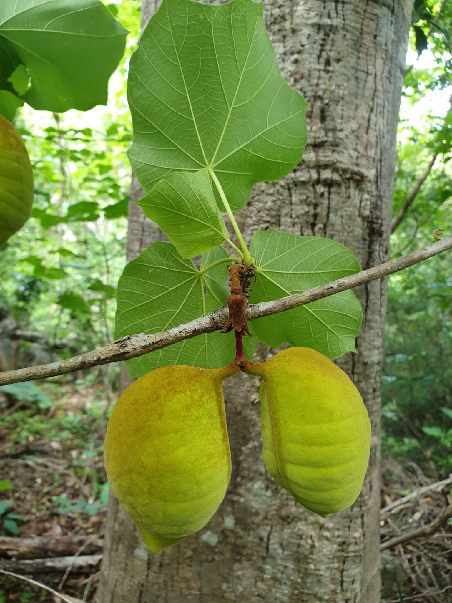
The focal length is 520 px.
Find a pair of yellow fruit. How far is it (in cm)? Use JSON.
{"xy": [198, 452], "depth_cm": 21.1}
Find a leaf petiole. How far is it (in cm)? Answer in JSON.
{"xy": [231, 219], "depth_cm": 25.8}
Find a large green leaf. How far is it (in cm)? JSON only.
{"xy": [173, 306], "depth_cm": 30.6}
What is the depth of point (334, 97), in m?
0.418
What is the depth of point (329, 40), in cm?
41.5
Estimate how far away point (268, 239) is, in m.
0.282
